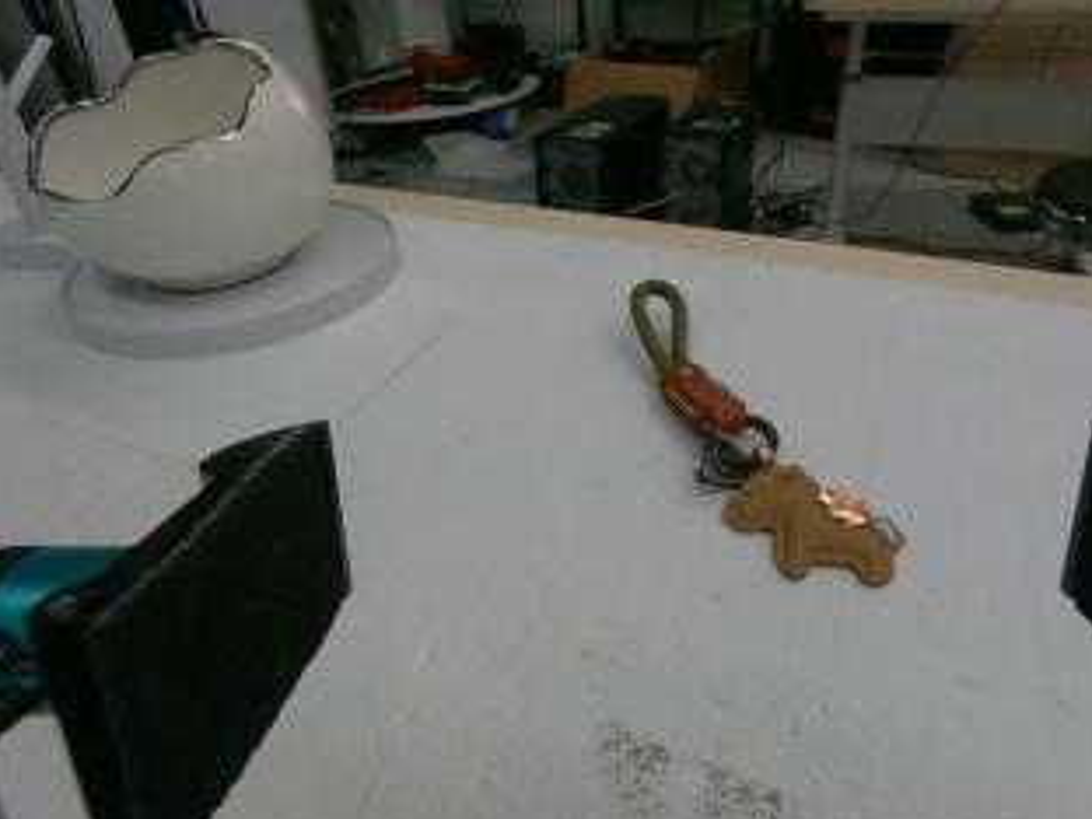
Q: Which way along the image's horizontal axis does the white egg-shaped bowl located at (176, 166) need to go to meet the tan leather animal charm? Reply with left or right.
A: right
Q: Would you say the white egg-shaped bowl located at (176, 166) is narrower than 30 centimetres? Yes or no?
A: yes
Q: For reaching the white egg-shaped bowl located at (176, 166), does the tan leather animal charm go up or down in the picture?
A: up
